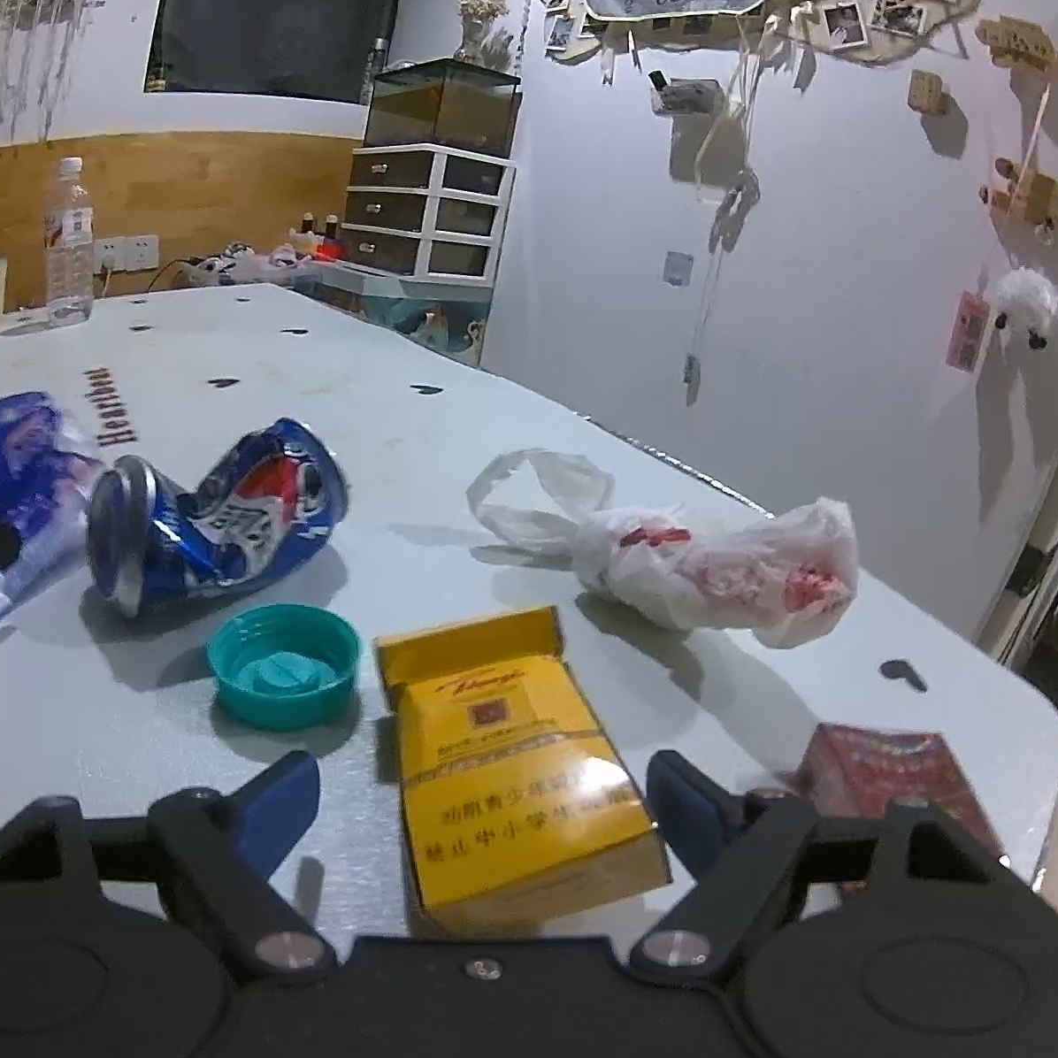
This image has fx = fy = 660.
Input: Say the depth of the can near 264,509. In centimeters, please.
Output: Its depth is about 23.2 centimeters.
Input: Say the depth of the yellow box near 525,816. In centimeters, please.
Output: Its depth is about 14.1 centimeters.
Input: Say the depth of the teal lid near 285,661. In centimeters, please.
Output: Its depth is about 21.6 centimeters.
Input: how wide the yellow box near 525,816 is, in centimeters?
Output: 5.2 centimeters or so.
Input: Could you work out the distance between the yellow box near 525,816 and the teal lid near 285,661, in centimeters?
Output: Close to 11.1 centimeters.
